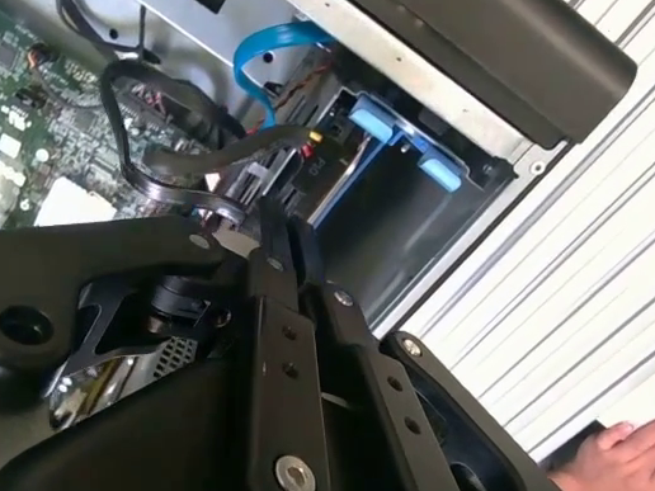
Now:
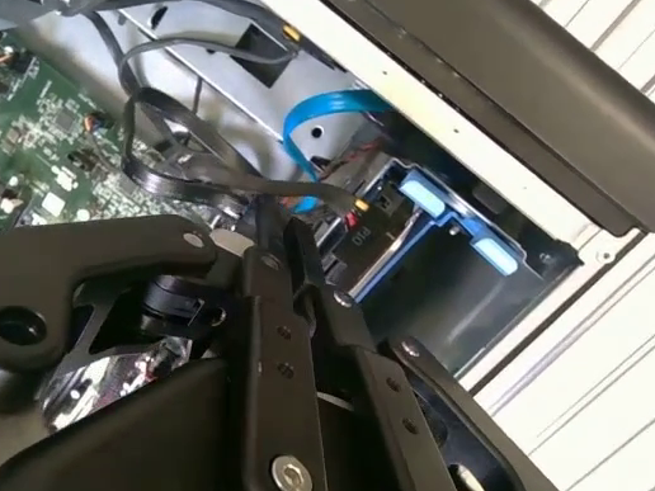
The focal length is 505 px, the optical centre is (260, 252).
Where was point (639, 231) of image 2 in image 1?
[566, 143]
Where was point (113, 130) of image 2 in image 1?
[59, 62]
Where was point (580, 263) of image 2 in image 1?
[515, 176]
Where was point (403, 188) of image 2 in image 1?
[353, 116]
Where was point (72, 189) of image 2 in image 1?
[26, 128]
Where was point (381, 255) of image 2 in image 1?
[337, 181]
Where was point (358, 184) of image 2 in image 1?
[312, 108]
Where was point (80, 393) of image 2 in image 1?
hidden
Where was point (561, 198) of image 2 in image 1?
[498, 118]
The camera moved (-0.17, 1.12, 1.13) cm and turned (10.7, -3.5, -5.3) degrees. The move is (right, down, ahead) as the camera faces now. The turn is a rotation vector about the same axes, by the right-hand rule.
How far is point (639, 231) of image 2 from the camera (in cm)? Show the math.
Same point in image 1: (566, 143)
Lens distortion: small
Without the rotation = (566, 143) rotated by (-10.7, 3.5, 5.3) degrees = (609, 267)
Parallax in y = 267 - 231 = 36 px
Pixels from centre = 267 - 252 = 15 px
Depth = (focal length · move down - pixels from centre · move ahead) / parallax = (505 · 1.12 - 15 · 1.13) / 36 = (565.6 - 16.95) / 36 = 548.65 / 36 = 15.2 cm
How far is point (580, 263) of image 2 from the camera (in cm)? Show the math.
Same point in image 1: (515, 176)
Lens distortion: small
Without the rotation = (515, 176) rotated by (-10.7, 3.5, 5.3) degrees = (555, 296)
Parallax in y = 296 - 263 = 33 px
Pixels from centre = 296 - 252 = 44 px
Depth = (focal length · move down - pixels from centre · move ahead) / parallax = (505 · 1.12 - 44 · 1.13) / 33 = (565.6 - 49.72) / 33 = 515.88 / 33 = 15.6 cm
